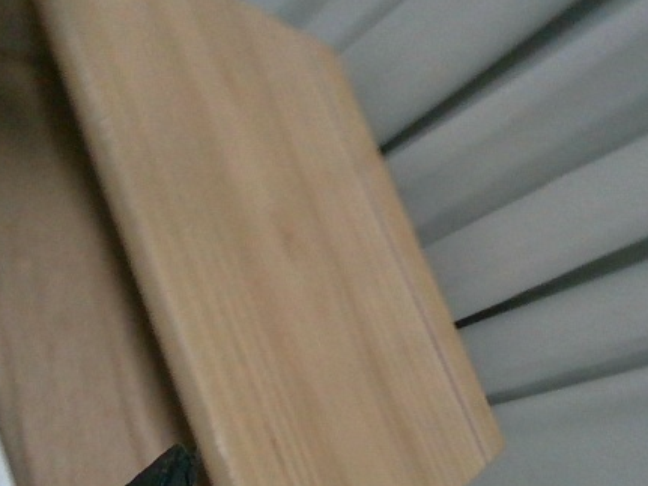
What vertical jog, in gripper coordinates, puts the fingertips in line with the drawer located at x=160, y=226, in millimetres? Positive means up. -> -24
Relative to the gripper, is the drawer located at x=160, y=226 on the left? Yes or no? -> yes
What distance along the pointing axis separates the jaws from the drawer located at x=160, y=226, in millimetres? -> 162
